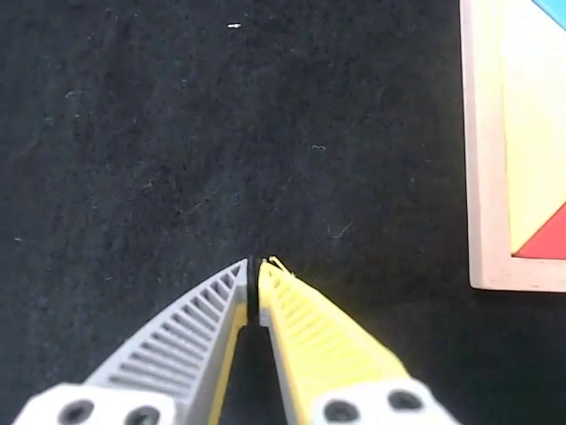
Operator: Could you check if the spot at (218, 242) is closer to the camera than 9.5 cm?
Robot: no
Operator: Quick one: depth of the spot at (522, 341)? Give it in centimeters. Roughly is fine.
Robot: I'd estimate 13 cm.
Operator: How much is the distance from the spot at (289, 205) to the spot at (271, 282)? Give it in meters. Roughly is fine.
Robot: 0.03 m
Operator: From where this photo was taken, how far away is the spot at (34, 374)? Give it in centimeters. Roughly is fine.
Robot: Estimated at 14 cm.
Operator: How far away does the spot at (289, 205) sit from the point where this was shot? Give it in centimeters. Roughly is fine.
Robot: Its depth is about 14 cm.
